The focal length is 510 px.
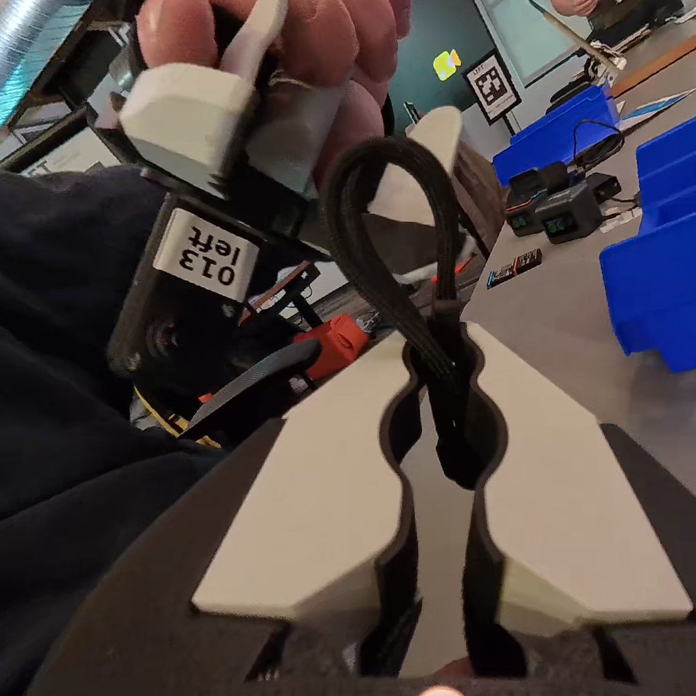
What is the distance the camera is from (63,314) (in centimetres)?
43.7

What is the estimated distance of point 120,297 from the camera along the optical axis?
45.0 centimetres

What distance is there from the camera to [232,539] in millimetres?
75

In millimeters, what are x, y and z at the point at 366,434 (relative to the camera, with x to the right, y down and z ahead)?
(4, 16, 91)

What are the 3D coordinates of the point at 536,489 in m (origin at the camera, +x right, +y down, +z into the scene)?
(0.030, 0.023, 0.075)

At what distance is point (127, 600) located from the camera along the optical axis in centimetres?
6.9

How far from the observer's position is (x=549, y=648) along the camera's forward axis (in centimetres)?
5.7

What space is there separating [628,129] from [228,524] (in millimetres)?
1207

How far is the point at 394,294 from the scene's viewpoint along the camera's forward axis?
0.112m

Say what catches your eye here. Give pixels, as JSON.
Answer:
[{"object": "looped black braided cord", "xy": [392, 253]}]

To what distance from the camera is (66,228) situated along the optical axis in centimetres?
43.7

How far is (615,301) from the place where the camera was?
0.279m
